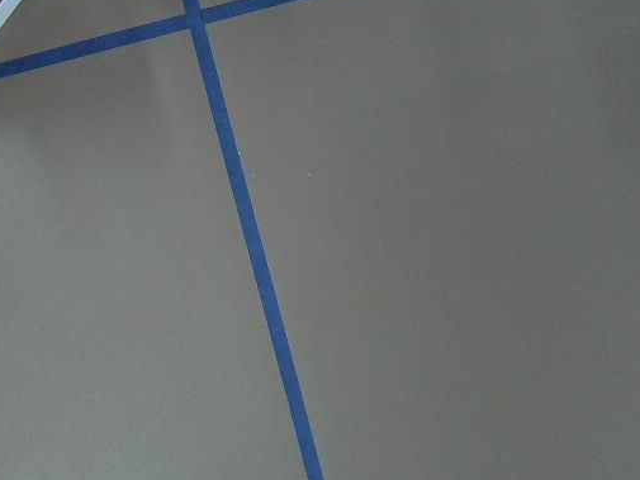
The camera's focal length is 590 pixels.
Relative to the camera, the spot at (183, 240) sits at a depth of 37 cm.
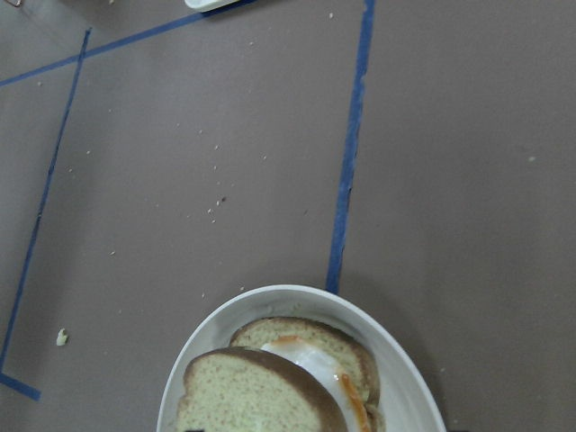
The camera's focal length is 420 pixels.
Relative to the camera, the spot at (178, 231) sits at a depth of 37 cm.
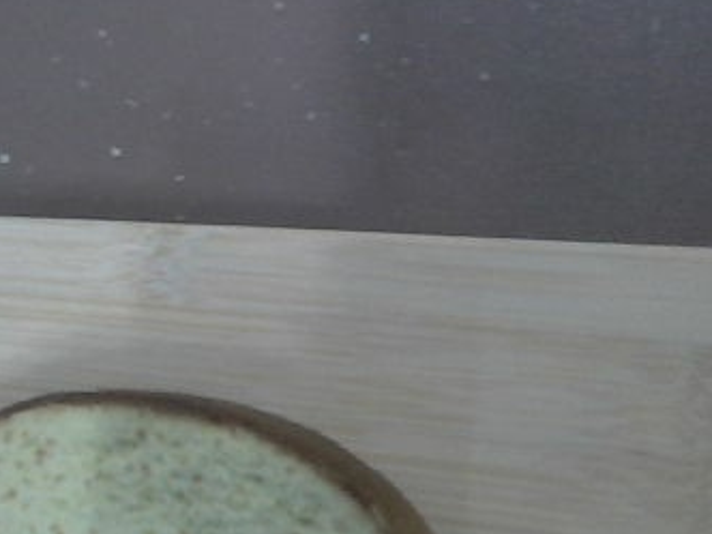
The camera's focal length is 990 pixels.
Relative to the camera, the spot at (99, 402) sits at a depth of 17 cm.
